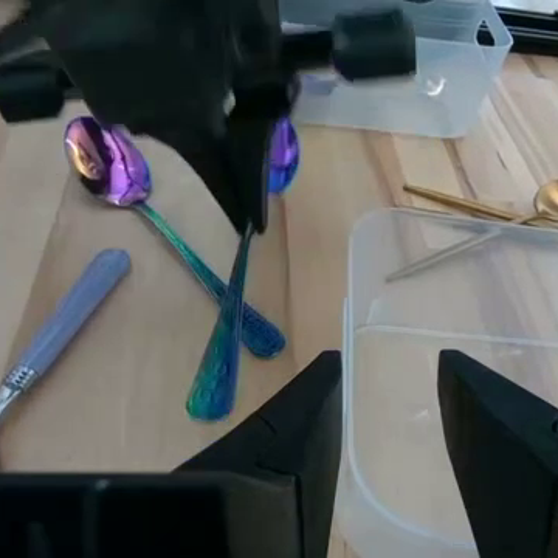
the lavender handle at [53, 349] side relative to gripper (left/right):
Left.
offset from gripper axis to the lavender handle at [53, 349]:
Left by 152 mm, then down by 58 mm.
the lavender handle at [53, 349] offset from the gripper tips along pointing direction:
116 mm.
